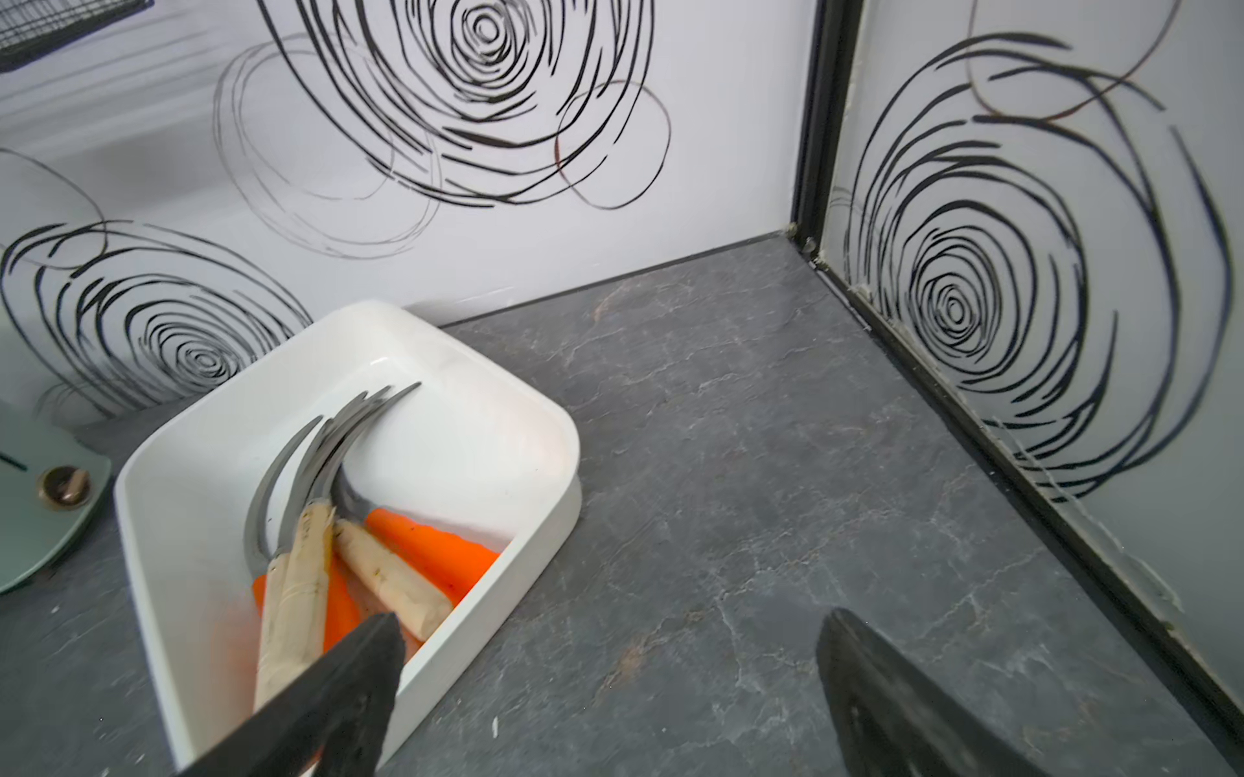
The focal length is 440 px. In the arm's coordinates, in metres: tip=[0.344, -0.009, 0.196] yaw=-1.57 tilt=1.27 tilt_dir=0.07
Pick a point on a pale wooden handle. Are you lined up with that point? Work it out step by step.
Pale wooden handle: at (399, 586)
Spot straight below the gripper: (682, 768)
Gap right in the image ≈ -0.156 m
Gap up in the image ≈ 0.073 m
Image right, in the arm's axes = (cos(yaw), sin(yaw)) = (cos(-1.57), sin(-1.57)) = (0.001, -1.000)
Image up, in the arm's axes = (-sin(yaw), cos(yaw)) = (1.000, 0.001)
Move = gap right × image right + gap up × image up = -0.156 × (0.001, -1.000) + 0.073 × (1.000, 0.001) = (0.073, 0.156) m
Goal = tip + move = (0.344, -0.009) + (0.073, 0.156) = (0.417, 0.147) m
Distance to move = √(0.073² + 0.156²) = 0.172 m
Lined up (within 0.02 m)? 0.172 ≥ 0.02, so no
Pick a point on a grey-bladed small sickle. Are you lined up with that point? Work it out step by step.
Grey-bladed small sickle: at (253, 532)
Spot straight below the gripper: (682, 768)
Gap right in the image ≈ -0.346 m
Gap up in the image ≈ 0.146 m
Image right, in the arm's axes = (cos(yaw), sin(yaw)) = (cos(-1.57), sin(-1.57)) = (0.001, -1.000)
Image up, in the arm's axes = (-sin(yaw), cos(yaw)) = (1.000, 0.001)
Move = gap right × image right + gap up × image up = -0.346 × (0.001, -1.000) + 0.146 × (1.000, 0.001) = (0.146, 0.346) m
Goal = tip + move = (0.344, -0.009) + (0.146, 0.346) = (0.490, 0.337) m
Distance to move = √(0.146² + 0.346²) = 0.376 m
Lined up (within 0.02 m)? 0.376 ≥ 0.02, so no
